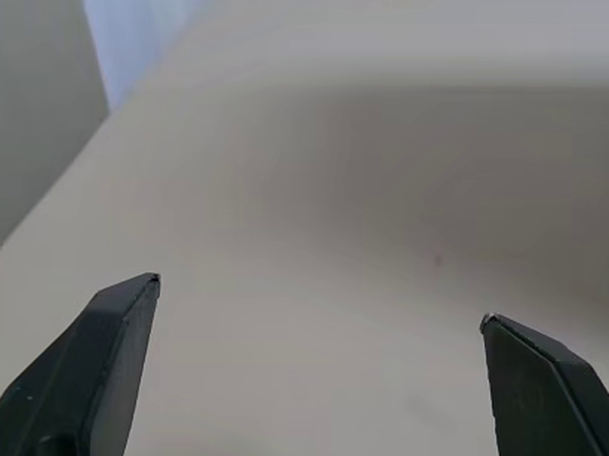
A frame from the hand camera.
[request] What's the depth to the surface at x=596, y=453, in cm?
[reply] It's 7 cm away.
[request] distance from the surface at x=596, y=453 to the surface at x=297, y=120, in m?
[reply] That's roughly 0.27 m.
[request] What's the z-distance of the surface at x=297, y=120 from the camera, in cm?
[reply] Roughly 32 cm.
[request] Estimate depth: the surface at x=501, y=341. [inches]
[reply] 4 in.
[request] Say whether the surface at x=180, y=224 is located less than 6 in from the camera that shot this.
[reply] no
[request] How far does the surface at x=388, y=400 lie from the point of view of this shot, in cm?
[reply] Around 17 cm.
